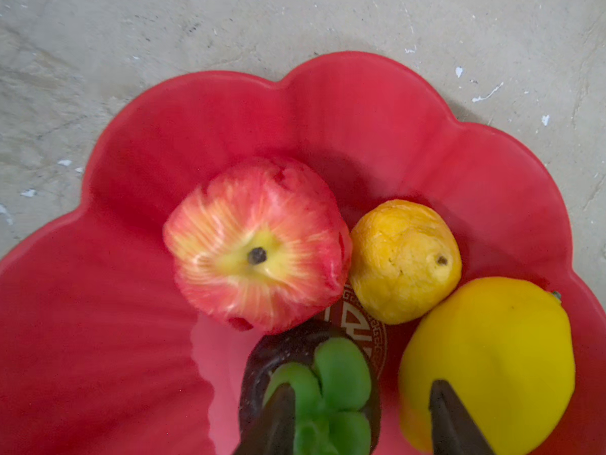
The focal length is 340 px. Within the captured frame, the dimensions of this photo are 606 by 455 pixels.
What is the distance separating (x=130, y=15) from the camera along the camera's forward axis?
0.680ft

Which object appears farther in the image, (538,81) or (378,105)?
(538,81)

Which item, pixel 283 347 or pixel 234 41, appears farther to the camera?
pixel 234 41

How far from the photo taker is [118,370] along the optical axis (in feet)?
0.526

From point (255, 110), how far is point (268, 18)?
3.60 inches

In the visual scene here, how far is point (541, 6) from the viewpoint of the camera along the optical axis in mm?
233

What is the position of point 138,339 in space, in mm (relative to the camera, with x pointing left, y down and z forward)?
(69, 45, 167)

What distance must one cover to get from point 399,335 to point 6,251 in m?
0.193

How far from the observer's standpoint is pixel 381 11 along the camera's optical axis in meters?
0.220

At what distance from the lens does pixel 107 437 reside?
15.0 centimetres

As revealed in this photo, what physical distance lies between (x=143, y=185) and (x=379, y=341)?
13.3 centimetres

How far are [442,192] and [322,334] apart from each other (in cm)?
9.6

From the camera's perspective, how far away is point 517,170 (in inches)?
6.17

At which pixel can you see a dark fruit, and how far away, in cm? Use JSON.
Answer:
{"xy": [258, 368], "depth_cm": 14.2}

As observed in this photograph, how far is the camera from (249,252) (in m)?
0.122

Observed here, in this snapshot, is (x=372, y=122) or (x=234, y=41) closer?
(x=372, y=122)

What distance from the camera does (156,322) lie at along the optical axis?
172 mm

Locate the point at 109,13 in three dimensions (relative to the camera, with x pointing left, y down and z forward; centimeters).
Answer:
(10.6, -11.3, 20.7)
